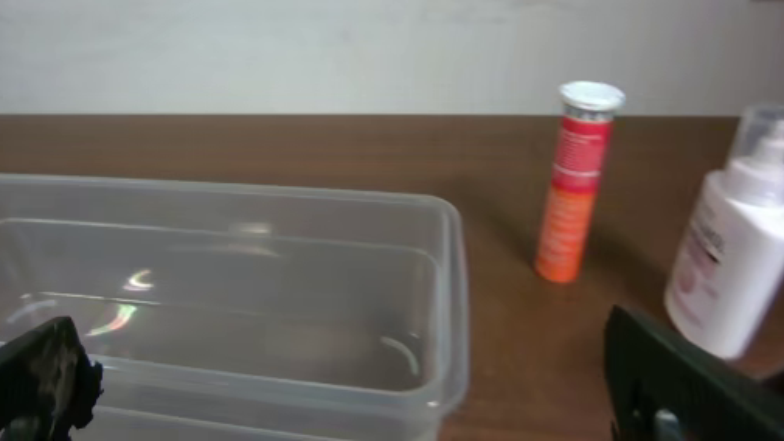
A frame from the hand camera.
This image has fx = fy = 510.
1. distance from camera to the white bottle at [742, 238], in meters? Number only.
0.250
2. What's the lateral misalignment of the white bottle at [742, 238] relative to the jaws, in meters? Number only. Count right as positive.
0.210
